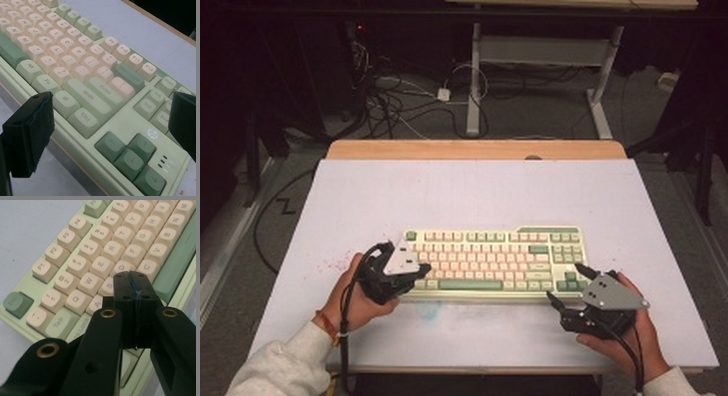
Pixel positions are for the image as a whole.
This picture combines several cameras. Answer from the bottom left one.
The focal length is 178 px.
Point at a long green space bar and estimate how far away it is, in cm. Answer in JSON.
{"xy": [186, 245], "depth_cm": 15.0}
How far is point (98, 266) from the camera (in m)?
0.155
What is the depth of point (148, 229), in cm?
16.5
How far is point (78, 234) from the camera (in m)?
0.173
